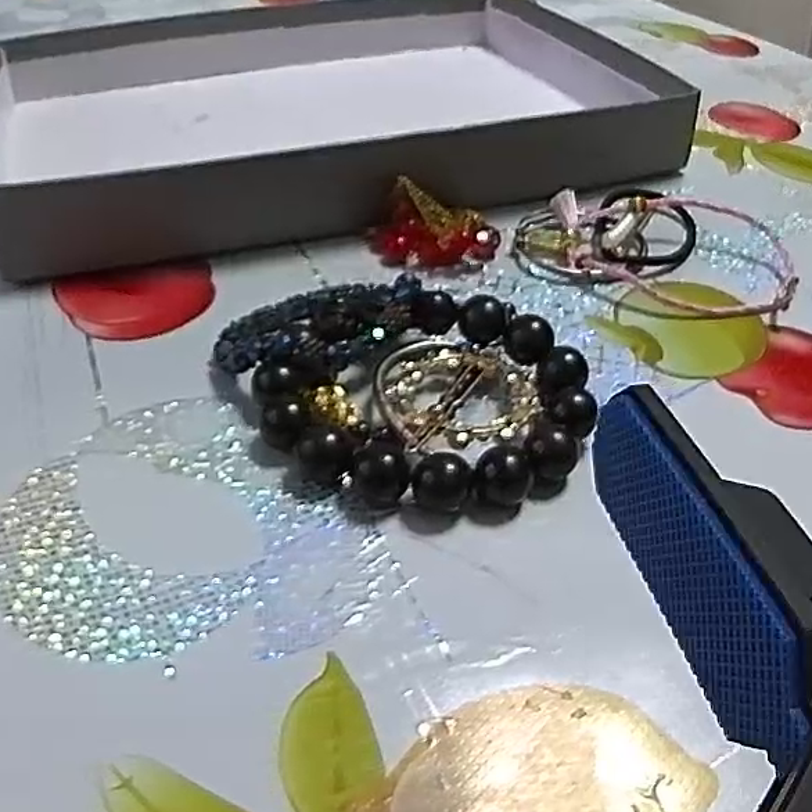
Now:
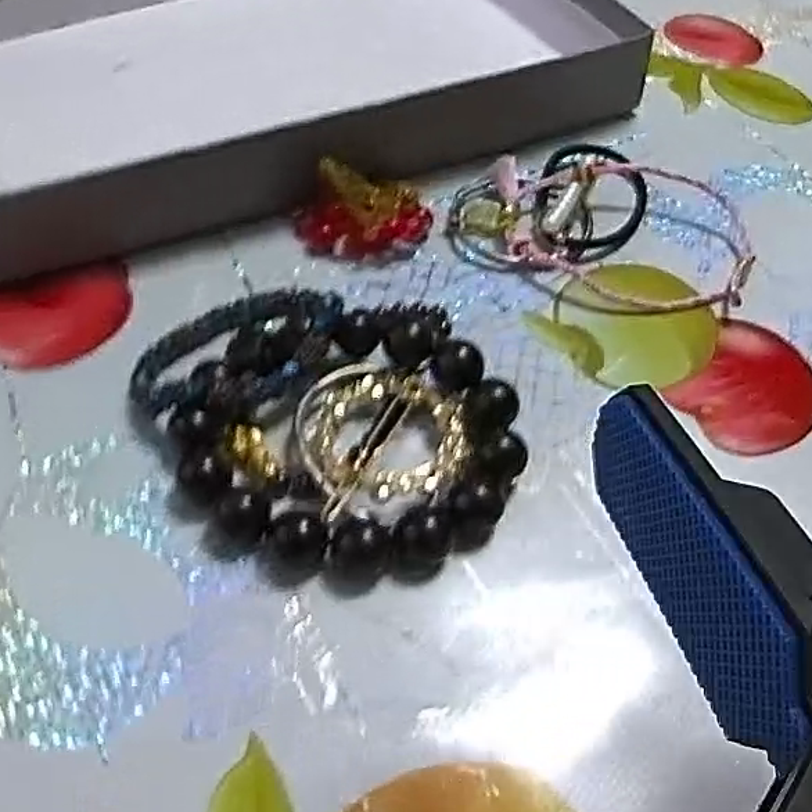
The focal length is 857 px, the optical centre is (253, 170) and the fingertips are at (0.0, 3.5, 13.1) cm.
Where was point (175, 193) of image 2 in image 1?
[257, 202]
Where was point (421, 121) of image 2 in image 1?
[488, 155]
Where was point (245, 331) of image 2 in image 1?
[326, 309]
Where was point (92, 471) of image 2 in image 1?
[171, 424]
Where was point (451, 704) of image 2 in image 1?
[535, 633]
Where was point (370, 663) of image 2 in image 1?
[451, 593]
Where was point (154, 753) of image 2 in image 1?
[225, 668]
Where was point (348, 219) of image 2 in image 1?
[422, 233]
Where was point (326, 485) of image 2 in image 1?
[406, 431]
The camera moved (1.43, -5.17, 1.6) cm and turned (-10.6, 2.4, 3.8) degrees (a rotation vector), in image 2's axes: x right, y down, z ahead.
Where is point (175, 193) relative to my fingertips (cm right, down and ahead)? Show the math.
Match in image 1: (257, 202)
Lens distortion: small
Without the rotation = (257, 202) rotated by (10.6, -2.4, -3.8) degrees = (218, 43)
Shift in y = 43 − 193 = -150 px
Pixels from centre = 43 − 170 = -127 px
Depth = (focal length × move down − pixels from centre × move ahead) / shift = (857 × (-5.17) − (-127) × 1.6) / (-150) = (-4430.69 − (-203.2)) / (-150) = -4227.49 / (-150) = 28.2 cm
Right of the camera = (x − centre x) × depth / focal length = (175 − 253) × 28.2 / 857 = -2.6 cm
Down from the camera = (y − centre y) × depth / focal length = (193 − 170) × 28.2 / 857 = 0.8 cm
From the fingertips = (right, down, depth) − fingertips = (-2.6, 0.8, 28.2) − (0.0, 3.5, 13.1) = (-2.6, -2.7, 15.1) cm
Between the fingers? no
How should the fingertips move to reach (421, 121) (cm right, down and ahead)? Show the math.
Match in image 1: (488, 155)
Lens distortion: small
Without the rotation = (488, 155) rotated by (10.6, -2.4, -3.8) degrees = (448, -20)
Shift in y = -20 − 121 = -141 px
Pixels from centre = -20 − 170 = -190 px
Depth = (focal length × move down − pixels from centre × move ahead) / shift = (857 × (-5.17) − (-190) × 1.6) / (-141) = (-4430.69 − (-304)) / (-141) = -4126.69 / (-141) = 29.3 cm
Right of the camera = (x − centre x) × depth / focal length = (421 − 253) × 29.3 / 857 = 5.7 cm
Down from the camera = (y − centre y) × depth / focal length = (121 − 170) × 29.3 / 857 = -1.7 cm
From the fingertips = (right, down, depth) − fingertips = (5.7, -1.7, 29.3) − (0.0, 3.5, 13.1) = (5.7, -5.2, 16.2) cm
Between the fingers? no
